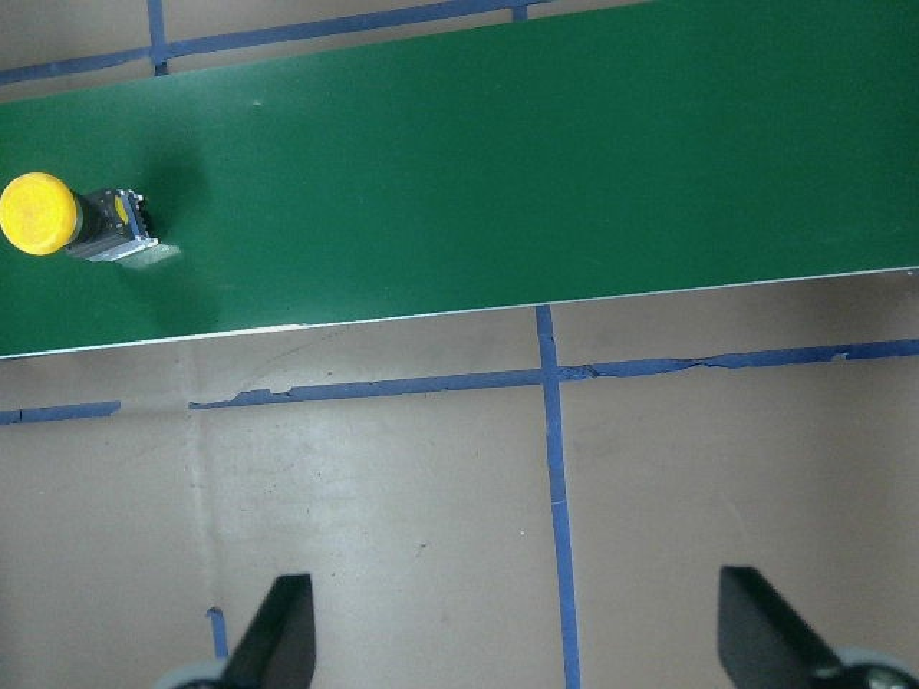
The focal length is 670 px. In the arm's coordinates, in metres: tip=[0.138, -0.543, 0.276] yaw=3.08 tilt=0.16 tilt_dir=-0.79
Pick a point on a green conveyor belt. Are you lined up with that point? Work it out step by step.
Green conveyor belt: at (655, 147)
Spot straight below the gripper: (533, 429)
Error right in the picture ≈ 0.068 m
Error up in the picture ≈ 0.159 m
Picture right, in the arm's axes = (cos(yaw), sin(yaw)) = (cos(3.08), sin(3.08)) = (-0.998, 0.062)
Picture up, in the arm's axes = (-sin(yaw), cos(yaw)) = (-0.062, -0.998)
Move = error right · picture right + error up · picture up = 0.068 · (-0.998, 0.062) + 0.159 · (-0.062, -0.998) = (-0.078, -0.154) m
New position = tip + move = (0.138, -0.543) + (-0.078, -0.154) = (0.060, -0.697) m
Length of the move = √((-0.078)² + (-0.154)²) = 0.173 m
Lined up (within 0.02 m)? 0.173 ≥ 0.02, so no
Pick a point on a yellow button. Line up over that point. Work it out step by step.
Yellow button: at (39, 211)
Spot straight below the gripper: (533, 429)
Error right in the picture ≈ -0.225 m
Error up in the picture ≈ 0.124 m
Picture right, in the arm's axes = (cos(yaw), sin(yaw)) = (cos(3.08), sin(3.08)) = (-0.998, 0.062)
Picture up, in the arm's axes = (-sin(yaw), cos(yaw)) = (-0.062, -0.998)
Move = error right · picture right + error up · picture up = -0.225 · (-0.998, 0.062) + 0.124 · (-0.062, -0.998) = (0.217, -0.138) m
New position = tip + move = (0.138, -0.543) + (0.217, -0.138) = (0.355, -0.681) m
Length of the move = √(0.217² + (-0.138)²) = 0.257 m
Already lined up (within 0.02 m)? 0.257 ≥ 0.02, so no
